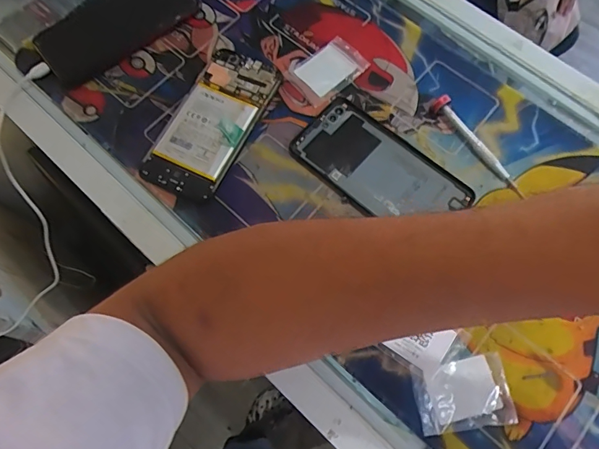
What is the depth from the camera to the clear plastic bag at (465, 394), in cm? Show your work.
Opposite edges: (418, 408), (508, 386)
Real span across the view ≈ 6.9 cm
Span in the image = √((508 − 418)² + (408 − 386)²) = 93 px
Focal length ≈ 440 px
Distance from the camera = focal length × real span ÷ span in the image = 440 × 6.9 ÷ 93 = 32.6 cm
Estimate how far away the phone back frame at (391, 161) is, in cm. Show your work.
Opposite edges: (327, 106), (467, 208)
Real span across the view ≈ 15.2 cm
Span in the image = √((467 − 327)² + (208 − 106)²) = 173 px
Distance from the camera = focal length × real span ÷ span in the image = 440 × 15.2 ÷ 173 = 38.7 cm
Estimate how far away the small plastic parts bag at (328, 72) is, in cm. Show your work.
Opposite edges: (299, 89), (353, 48)
Real span across the view ≈ 6.6 cm
Span in the image = √((353 − 299)² + (89 − 48)²) = 68 px
Distance from the camera = focal length × real span ÷ span in the image = 440 × 6.6 ÷ 68 = 42.7 cm
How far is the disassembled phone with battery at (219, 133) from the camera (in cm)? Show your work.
Opposite edges: (252, 58), (169, 192)
Real span across the view ≈ 14.3 cm
Span in the image = √((252 − 169)² + (192 − 58)²) = 158 px
Distance from the camera = focal length × real span ÷ span in the image = 440 × 14.3 ÷ 158 = 39.8 cm
